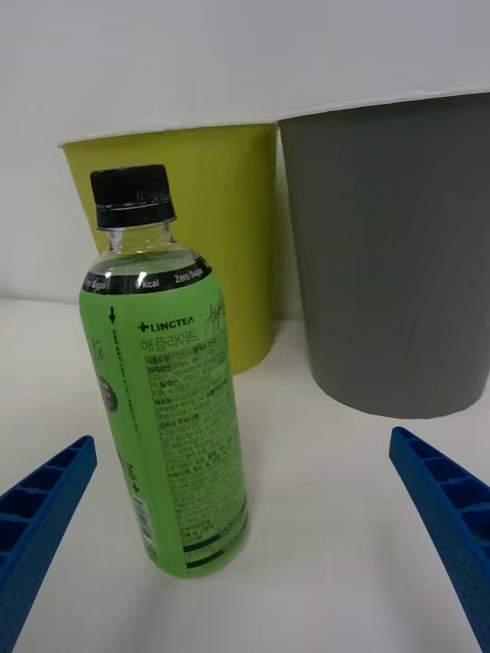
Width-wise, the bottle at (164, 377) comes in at 5.8 cm.
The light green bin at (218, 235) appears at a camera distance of 33.3 cm.
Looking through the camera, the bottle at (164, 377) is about 16.4 cm away.
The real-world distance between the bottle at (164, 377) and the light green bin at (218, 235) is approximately 19.6 cm.
